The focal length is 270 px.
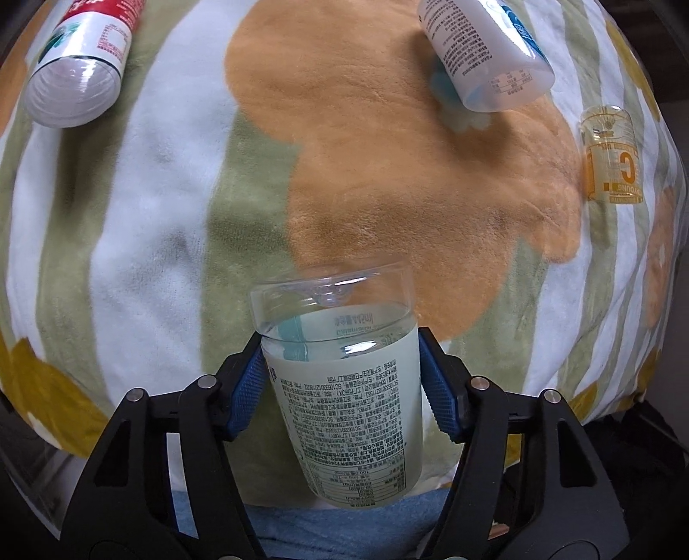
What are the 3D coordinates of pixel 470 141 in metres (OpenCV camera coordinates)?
(0.069, -0.072, 0.120)

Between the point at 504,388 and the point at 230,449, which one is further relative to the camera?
the point at 504,388

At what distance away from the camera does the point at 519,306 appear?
0.447 ft

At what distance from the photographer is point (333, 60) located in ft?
0.329

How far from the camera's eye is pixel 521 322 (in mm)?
138

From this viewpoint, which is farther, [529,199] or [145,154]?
[529,199]

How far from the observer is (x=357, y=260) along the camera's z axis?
0.110 meters

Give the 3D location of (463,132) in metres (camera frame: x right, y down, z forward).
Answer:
(0.065, -0.076, 0.118)

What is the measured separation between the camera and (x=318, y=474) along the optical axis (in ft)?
0.271

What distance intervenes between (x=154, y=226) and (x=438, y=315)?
5.43 inches

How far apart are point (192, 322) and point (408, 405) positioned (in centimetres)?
9.2

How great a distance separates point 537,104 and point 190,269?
24.5cm

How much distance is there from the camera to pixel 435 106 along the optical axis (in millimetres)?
114

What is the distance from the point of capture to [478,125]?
0.120 m

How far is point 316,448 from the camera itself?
3.20 inches

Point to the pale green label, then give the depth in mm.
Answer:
[340, 379], 77 mm

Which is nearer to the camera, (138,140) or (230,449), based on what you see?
(138,140)

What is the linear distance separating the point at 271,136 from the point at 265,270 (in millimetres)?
57
